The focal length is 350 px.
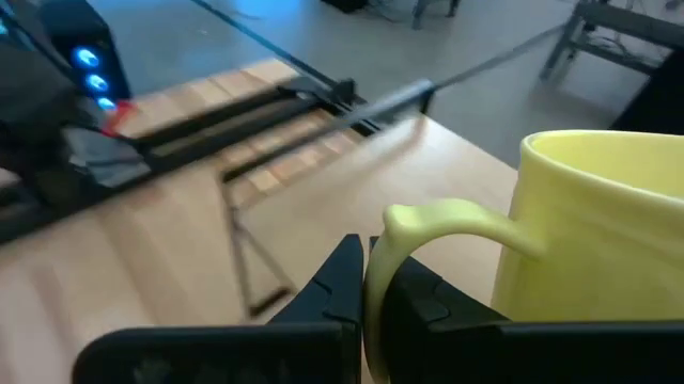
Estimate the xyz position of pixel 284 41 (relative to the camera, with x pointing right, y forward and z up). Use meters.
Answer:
(-0.445, 2.769, 1.194)

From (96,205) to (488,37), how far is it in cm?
353.9

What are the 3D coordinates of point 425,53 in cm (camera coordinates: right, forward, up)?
(69.1, 280.7, 110.7)

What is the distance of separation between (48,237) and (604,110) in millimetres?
3068

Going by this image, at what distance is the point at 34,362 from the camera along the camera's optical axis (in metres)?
0.281

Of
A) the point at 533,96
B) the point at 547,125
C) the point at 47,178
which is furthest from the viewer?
the point at 533,96

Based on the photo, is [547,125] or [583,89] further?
[583,89]

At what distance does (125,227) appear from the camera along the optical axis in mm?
380

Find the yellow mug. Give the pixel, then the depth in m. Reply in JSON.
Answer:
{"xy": [599, 229], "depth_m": 0.082}

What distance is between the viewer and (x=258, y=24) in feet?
9.764

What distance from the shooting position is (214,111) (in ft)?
1.678

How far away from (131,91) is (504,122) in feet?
7.631

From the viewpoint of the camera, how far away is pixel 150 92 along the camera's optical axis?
2.107m

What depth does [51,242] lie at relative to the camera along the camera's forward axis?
0.359 m

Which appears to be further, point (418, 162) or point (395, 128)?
point (395, 128)

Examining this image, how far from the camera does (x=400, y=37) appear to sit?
2988 mm

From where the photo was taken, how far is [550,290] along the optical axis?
9.6 cm

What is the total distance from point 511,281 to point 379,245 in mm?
50
